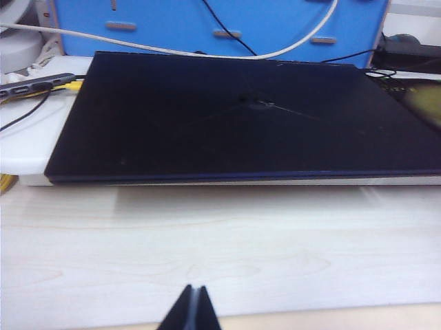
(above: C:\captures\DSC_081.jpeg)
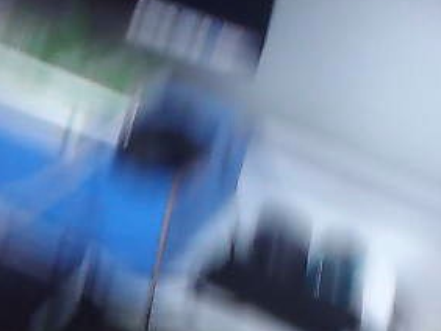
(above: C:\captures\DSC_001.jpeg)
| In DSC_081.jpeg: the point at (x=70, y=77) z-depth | 34.2 centimeters |
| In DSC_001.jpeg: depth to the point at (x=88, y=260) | 70.8 centimeters |
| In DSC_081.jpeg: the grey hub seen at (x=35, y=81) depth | 32.4 centimeters |
